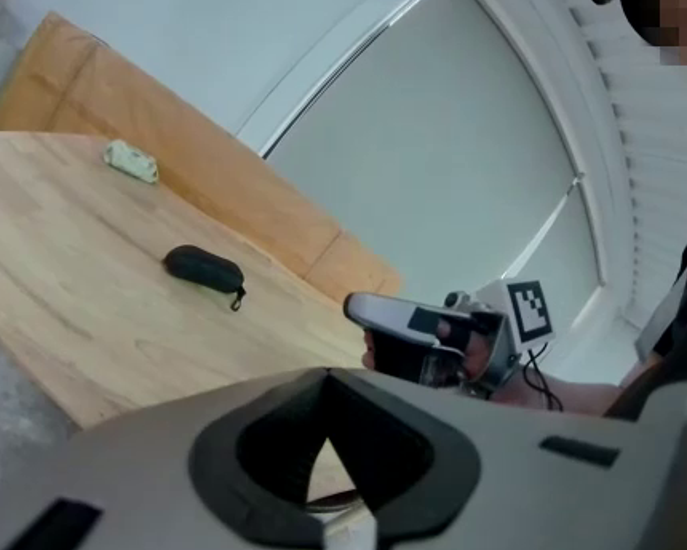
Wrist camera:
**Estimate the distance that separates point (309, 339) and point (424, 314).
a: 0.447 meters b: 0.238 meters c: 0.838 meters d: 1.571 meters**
a

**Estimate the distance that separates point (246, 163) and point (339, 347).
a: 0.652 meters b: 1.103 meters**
a

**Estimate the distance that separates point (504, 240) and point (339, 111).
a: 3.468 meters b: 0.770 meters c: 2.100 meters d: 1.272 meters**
d

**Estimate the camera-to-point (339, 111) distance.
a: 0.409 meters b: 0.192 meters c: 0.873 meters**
c

